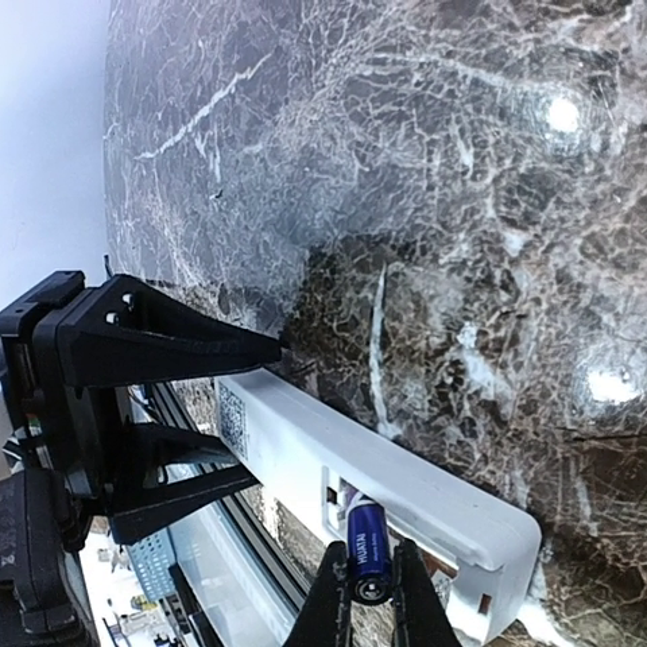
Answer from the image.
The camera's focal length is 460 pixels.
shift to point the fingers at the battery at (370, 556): 0 millimeters to the left, then 4 millimeters up
